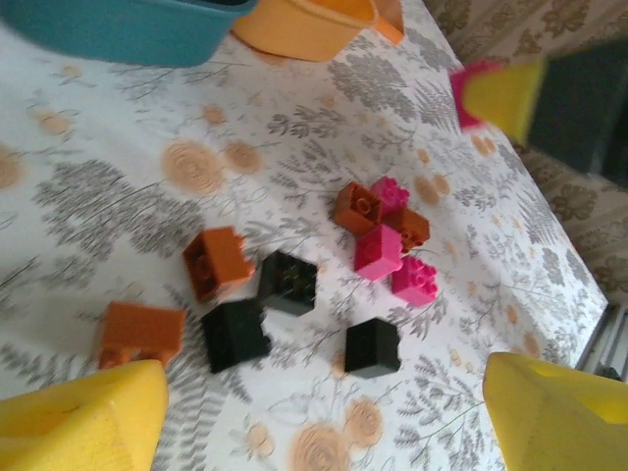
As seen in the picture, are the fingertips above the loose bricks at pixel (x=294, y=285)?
no
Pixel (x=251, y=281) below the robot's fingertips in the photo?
no
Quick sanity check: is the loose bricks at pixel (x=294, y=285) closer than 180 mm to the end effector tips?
yes
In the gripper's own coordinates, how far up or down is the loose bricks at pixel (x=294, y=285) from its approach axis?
down by 56 mm
